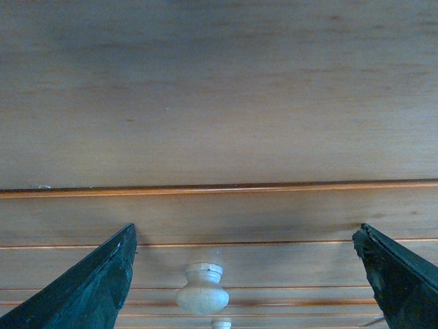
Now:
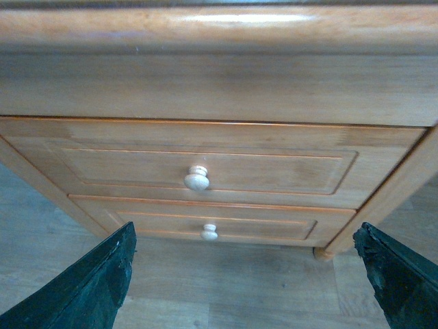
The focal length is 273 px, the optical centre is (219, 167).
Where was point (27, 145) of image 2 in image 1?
out of view
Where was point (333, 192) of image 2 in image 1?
out of view
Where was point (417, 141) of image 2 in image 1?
out of view
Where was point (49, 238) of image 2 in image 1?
out of view
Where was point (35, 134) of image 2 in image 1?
out of view
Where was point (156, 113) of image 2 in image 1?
[83, 176]
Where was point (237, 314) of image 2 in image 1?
out of view
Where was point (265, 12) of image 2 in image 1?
out of view
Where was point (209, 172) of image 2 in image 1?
[221, 271]
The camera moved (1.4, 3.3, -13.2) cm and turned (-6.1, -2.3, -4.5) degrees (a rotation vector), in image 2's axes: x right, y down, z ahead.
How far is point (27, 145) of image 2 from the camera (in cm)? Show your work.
In image 1: out of view, so can't triangulate
Estimated depth ≈ 26.5 cm
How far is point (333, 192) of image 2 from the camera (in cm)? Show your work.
In image 1: out of view, so can't triangulate
Estimated depth ≈ 28.9 cm
